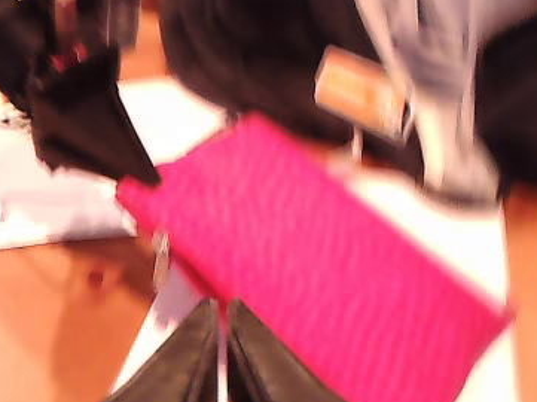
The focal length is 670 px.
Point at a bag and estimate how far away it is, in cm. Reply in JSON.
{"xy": [320, 265], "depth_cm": 37.3}
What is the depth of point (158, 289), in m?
0.432
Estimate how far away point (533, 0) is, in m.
0.513
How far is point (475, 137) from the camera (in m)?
0.493
